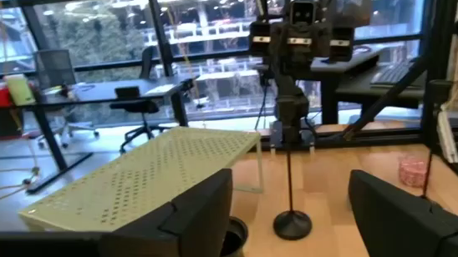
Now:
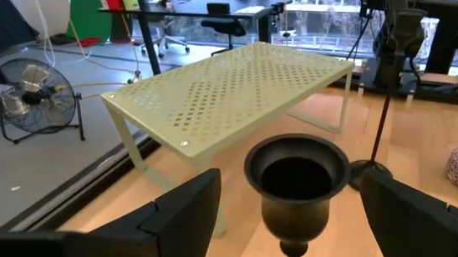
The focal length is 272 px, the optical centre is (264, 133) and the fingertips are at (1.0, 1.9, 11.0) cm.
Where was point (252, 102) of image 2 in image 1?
[179, 185]
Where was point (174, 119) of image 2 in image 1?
[100, 217]
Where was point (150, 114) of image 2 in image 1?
[75, 217]
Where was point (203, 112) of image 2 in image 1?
[128, 203]
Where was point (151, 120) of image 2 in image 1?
[77, 223]
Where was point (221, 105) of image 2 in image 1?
[145, 193]
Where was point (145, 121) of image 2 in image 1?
[71, 225]
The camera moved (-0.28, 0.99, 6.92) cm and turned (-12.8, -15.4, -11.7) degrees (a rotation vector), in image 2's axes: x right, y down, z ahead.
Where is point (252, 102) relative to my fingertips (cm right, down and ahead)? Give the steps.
Match in image 1: (179, 185)
Lens distortion: small, but there's too little parallax to triangulate reliably
Depth ≈ 33.7 cm
Right of the camera = (x - centre x) × depth / focal length = (252 - 264) × 33.7 / 272 = -1.5 cm
Down from the camera = (y - centre y) × depth / focal length = (102 - 133) × 33.7 / 272 = -3.8 cm
From the fingertips = (right, down, depth) - fingertips = (-1.5, -3.8, 33.7) - (1.0, 1.9, 11.0) = (-2.5, -5.7, 22.7) cm
Would closing now pinch that exact spot? no
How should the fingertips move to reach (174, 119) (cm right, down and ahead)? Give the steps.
Match in image 1: (100, 217)
Lens distortion: small, but there's too little parallax to triangulate reliably
Depth ≈ 30.8 cm
Right of the camera = (x - centre x) × depth / focal length = (174 - 264) × 30.8 / 272 = -10.2 cm
Down from the camera = (y - centre y) × depth / focal length = (119 - 133) × 30.8 / 272 = -1.6 cm
From the fingertips = (right, down, depth) - fingertips = (-10.2, -1.6, 30.8) - (1.0, 1.9, 11.0) = (-11.2, -3.5, 19.8) cm
Would closing now pinch that exact spot? no
